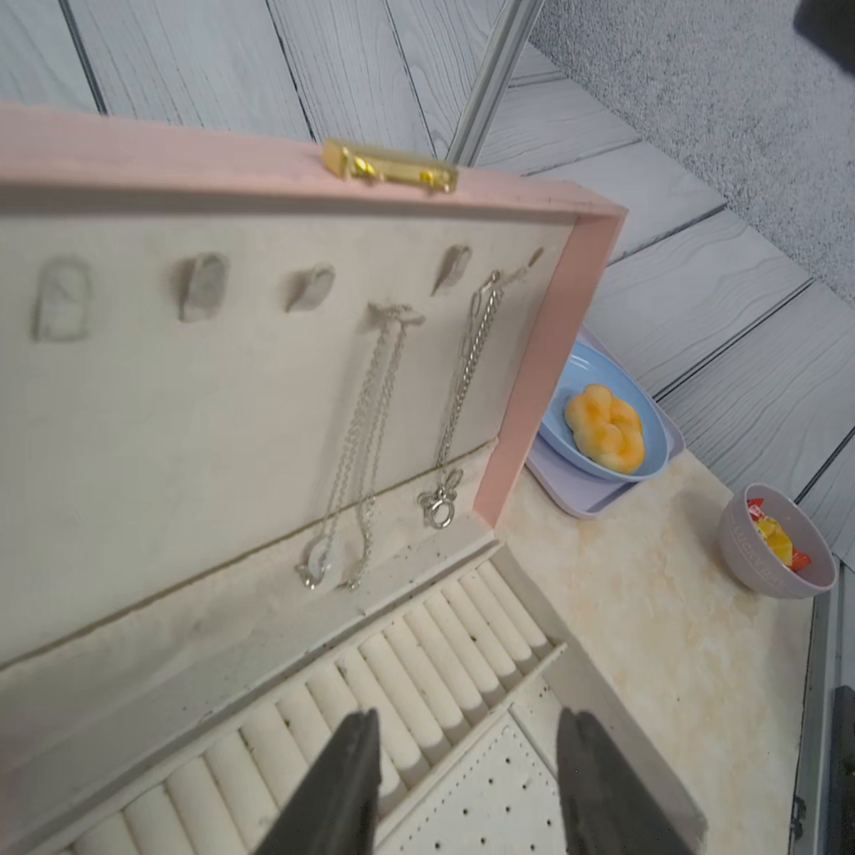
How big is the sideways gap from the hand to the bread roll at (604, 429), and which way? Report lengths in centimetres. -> Best guess: 15 centimetres to the right.
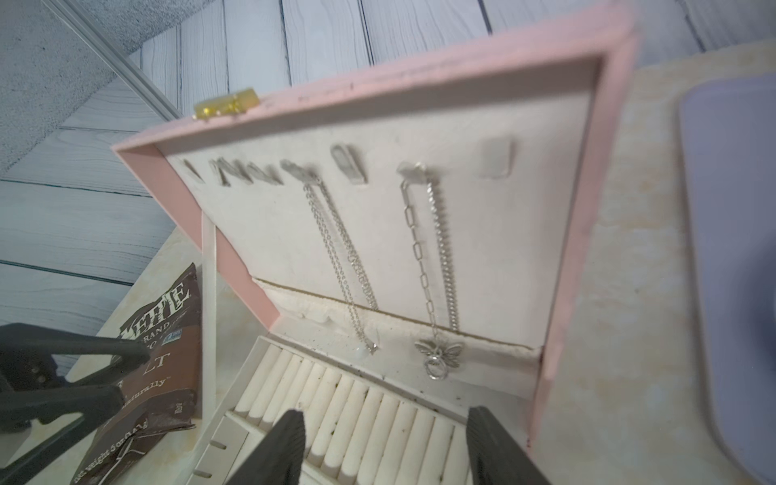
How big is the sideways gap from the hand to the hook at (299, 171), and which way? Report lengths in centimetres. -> Best guess: 4 centimetres to the left.
